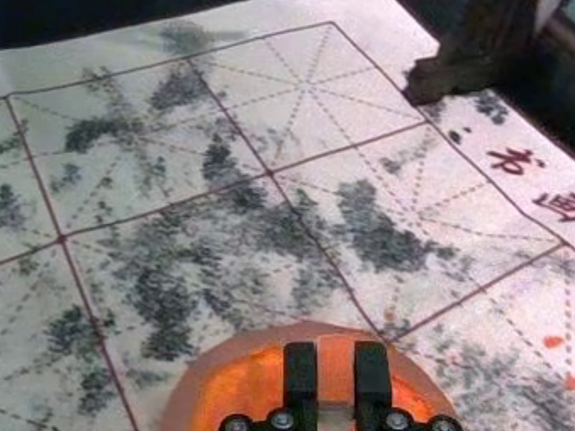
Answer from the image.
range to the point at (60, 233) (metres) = 0.285
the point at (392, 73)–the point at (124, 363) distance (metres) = 0.221
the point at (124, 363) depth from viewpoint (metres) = 0.253
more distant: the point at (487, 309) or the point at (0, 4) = point at (0, 4)
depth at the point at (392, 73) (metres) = 0.379
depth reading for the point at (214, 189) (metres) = 0.310
